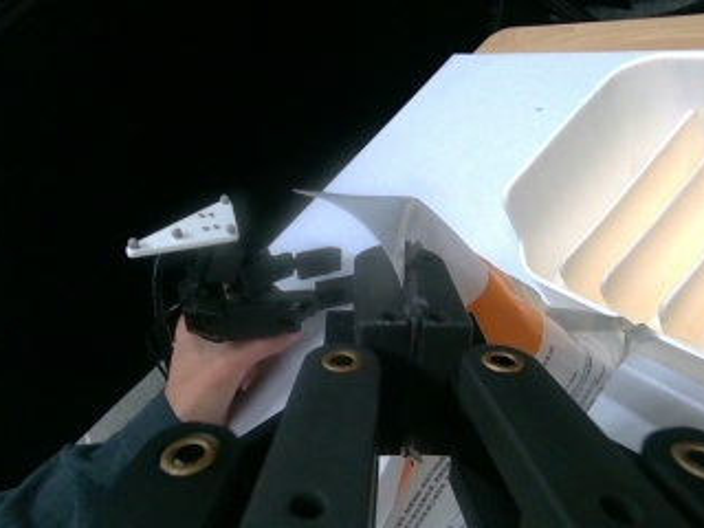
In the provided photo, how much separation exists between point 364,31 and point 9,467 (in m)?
1.429

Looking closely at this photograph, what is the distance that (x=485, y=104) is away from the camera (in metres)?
0.491

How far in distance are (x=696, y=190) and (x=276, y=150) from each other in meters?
1.039

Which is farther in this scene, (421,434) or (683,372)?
(683,372)

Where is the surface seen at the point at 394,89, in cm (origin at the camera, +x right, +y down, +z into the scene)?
(11.7, -47.9, 130.8)

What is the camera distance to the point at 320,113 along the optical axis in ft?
3.976

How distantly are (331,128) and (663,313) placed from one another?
111.6cm

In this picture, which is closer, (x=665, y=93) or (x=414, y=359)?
(x=414, y=359)

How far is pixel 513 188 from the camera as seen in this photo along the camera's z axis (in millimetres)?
267

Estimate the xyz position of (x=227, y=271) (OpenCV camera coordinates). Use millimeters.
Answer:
(-89, 5, 342)

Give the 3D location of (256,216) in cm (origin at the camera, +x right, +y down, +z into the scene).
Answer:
(-24.9, -12.3, 123.7)

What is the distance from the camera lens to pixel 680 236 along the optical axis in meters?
0.251

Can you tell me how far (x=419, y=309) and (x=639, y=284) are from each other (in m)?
0.211

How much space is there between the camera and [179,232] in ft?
1.076

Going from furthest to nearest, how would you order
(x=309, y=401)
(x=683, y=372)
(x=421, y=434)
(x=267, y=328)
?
(x=267, y=328) > (x=683, y=372) > (x=421, y=434) > (x=309, y=401)

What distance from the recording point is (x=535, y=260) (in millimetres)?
280

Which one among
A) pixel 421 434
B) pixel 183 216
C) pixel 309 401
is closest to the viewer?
pixel 309 401

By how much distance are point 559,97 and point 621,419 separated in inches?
11.86

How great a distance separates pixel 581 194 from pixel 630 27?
293mm

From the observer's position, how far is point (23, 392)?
1131 millimetres

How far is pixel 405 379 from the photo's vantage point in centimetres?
8.3

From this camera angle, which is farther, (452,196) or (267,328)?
(452,196)

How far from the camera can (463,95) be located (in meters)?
0.522
